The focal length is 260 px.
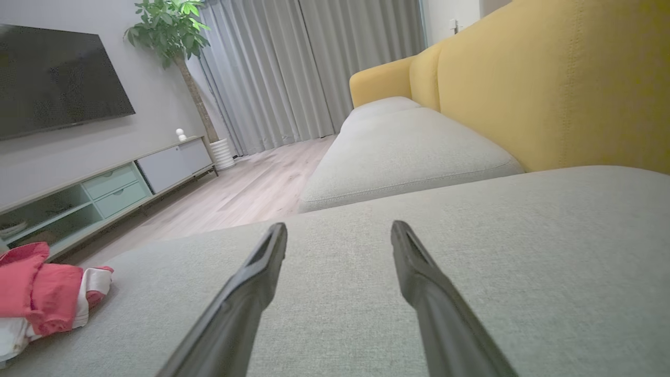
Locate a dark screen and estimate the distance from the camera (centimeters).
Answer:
(52, 78), 178.9 centimeters

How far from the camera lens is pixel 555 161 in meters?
0.515

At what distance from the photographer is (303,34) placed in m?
3.215

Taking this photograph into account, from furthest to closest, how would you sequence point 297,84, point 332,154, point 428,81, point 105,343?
point 297,84
point 428,81
point 332,154
point 105,343

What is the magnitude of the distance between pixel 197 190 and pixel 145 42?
1.702 metres

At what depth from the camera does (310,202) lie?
65.9 cm

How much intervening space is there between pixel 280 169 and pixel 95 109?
160.0 centimetres

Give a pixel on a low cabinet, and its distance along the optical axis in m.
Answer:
(104, 188), 1.837 m

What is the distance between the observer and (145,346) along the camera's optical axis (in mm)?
263

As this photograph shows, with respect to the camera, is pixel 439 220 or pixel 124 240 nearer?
pixel 439 220

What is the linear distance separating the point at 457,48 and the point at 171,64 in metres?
3.395

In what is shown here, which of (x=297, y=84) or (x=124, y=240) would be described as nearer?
(x=124, y=240)

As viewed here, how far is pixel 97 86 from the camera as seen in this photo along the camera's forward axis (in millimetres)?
2111

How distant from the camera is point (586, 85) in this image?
0.430 metres

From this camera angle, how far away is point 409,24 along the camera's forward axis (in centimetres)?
300.9

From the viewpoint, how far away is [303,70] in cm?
340.0

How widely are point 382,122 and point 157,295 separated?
1.093 m

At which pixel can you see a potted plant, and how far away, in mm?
[172,26], 2632 mm

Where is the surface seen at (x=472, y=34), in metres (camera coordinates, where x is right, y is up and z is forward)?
(0.474, 0.605, 0.867)

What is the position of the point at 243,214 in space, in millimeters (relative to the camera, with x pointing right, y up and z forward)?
(-595, -30, 1673)
